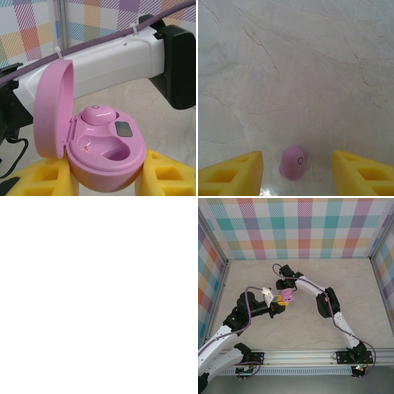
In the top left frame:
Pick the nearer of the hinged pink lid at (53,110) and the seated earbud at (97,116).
the hinged pink lid
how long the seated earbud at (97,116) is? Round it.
around 2 centimetres
